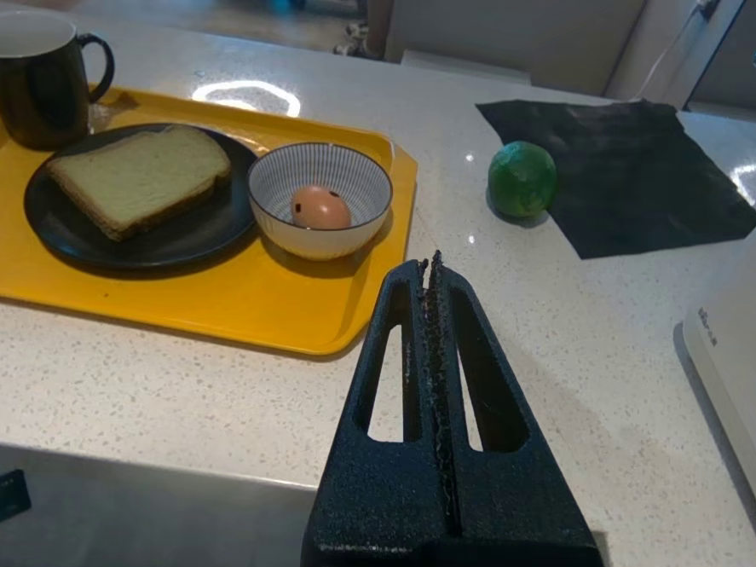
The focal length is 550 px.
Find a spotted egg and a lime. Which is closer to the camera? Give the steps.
Spotted egg: pixel (321, 207), depth: about 44.4 cm
Lime: pixel (522, 178), depth: about 49.8 cm
Comparison: 44.4 < 49.8
Closer to the camera: spotted egg
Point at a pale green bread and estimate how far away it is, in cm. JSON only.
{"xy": [140, 180], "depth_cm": 47.4}
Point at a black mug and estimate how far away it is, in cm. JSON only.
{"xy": [29, 78], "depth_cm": 46.5}
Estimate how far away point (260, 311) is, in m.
0.425
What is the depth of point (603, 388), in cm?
41.4
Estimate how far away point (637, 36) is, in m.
1.780
